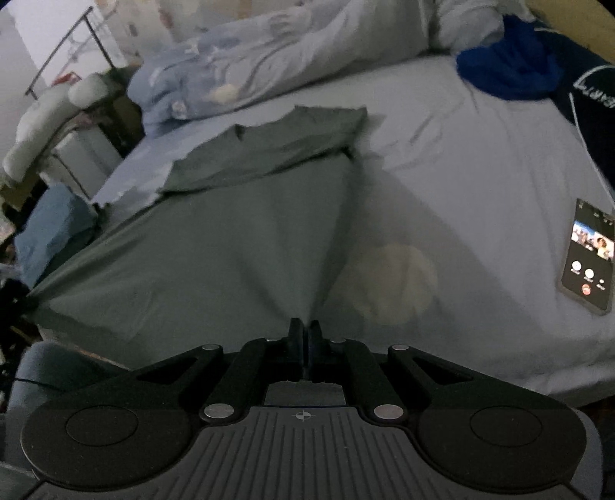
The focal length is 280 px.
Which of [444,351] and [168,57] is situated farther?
[168,57]

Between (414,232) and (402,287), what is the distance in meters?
0.08

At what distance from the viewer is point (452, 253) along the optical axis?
11.80 inches

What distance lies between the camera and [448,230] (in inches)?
12.55

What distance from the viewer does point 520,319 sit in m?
0.23

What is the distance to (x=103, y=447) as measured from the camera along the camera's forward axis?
3.7 centimetres

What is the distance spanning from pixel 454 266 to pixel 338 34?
2.458ft

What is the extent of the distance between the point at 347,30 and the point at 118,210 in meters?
0.85

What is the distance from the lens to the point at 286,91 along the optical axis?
0.80 meters

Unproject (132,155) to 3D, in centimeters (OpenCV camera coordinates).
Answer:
(-75.8, -45.1, 105.7)

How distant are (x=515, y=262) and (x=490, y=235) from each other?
0.154ft

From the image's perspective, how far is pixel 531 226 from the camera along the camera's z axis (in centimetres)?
27.4

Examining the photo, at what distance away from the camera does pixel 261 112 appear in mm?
769

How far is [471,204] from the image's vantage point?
1.077 ft

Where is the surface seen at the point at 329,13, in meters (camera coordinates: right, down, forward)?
(0.094, -0.872, 0.756)

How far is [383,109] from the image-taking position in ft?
1.82

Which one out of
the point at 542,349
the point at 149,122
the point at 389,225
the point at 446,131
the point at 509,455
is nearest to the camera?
the point at 509,455

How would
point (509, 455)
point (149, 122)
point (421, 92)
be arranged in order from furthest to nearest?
point (149, 122), point (421, 92), point (509, 455)

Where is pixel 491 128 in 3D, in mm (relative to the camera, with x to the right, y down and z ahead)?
(346, -237, 409)

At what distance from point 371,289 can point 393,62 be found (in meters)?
0.81

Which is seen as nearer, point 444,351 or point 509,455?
point 509,455

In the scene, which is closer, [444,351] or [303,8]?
[444,351]

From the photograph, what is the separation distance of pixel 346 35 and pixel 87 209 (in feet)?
2.75
